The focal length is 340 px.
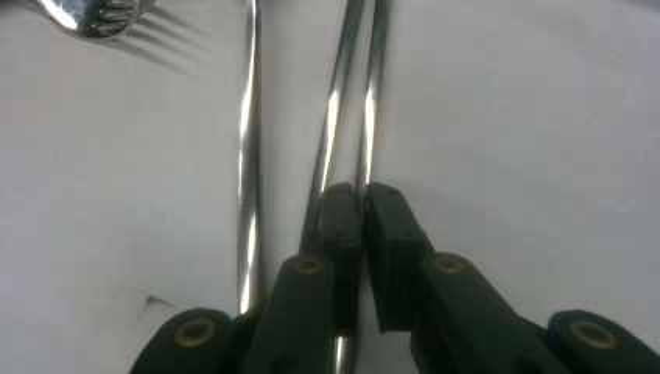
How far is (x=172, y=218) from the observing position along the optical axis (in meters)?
0.117

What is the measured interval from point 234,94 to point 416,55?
68mm

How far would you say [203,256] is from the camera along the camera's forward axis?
11.4cm

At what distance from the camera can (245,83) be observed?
126 millimetres

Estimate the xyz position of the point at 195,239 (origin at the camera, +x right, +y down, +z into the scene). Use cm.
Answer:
(-4.6, 1.8, 11.5)

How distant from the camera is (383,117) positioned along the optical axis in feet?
0.391

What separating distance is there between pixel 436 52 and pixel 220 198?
94 millimetres

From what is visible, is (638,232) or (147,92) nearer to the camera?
(638,232)

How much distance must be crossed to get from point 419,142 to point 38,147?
5.55 inches

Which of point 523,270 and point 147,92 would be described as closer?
point 523,270

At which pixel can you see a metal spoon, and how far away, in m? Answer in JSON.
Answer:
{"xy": [251, 156], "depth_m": 0.119}

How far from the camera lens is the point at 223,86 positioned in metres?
0.126

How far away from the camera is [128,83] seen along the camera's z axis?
0.129 metres

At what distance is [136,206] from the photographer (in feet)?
0.390

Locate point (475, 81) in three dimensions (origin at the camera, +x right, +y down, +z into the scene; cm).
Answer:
(5.2, -3.7, 11.9)

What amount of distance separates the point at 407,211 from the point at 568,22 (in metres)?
0.103

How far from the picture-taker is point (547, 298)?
0.340ft

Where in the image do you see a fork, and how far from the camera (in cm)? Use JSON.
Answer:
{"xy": [95, 17], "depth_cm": 13.3}
